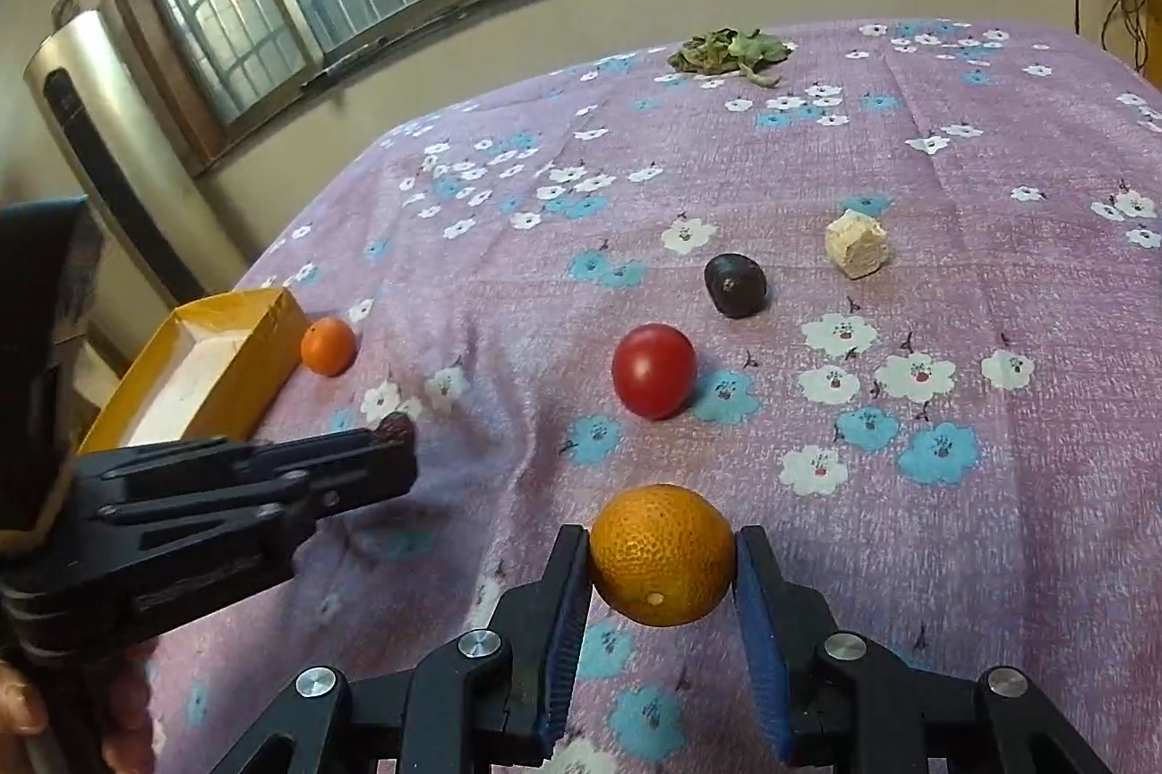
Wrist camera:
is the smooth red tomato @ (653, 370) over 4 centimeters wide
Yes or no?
No

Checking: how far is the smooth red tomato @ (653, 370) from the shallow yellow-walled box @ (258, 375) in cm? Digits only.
26.5

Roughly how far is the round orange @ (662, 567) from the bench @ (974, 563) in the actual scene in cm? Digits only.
9.1

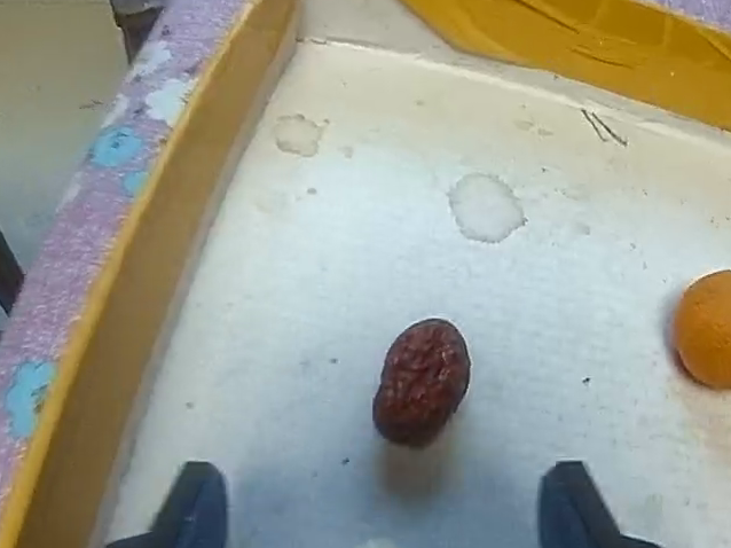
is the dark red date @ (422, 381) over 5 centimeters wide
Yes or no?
No

